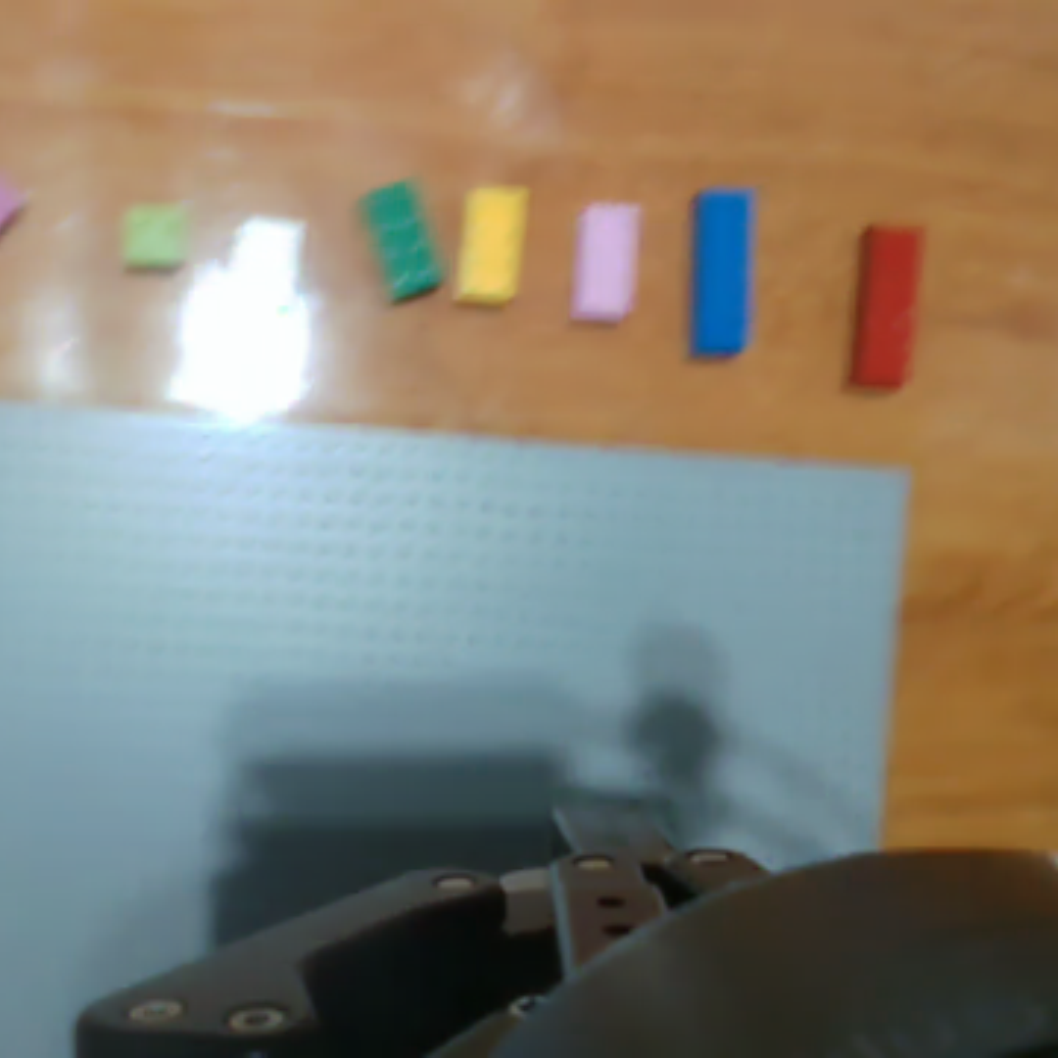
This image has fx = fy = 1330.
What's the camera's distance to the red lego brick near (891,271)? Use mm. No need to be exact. ~409 mm
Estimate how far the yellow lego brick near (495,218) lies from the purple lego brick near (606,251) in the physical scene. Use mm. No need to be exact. ~35 mm
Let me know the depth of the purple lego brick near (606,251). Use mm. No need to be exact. ~401 mm
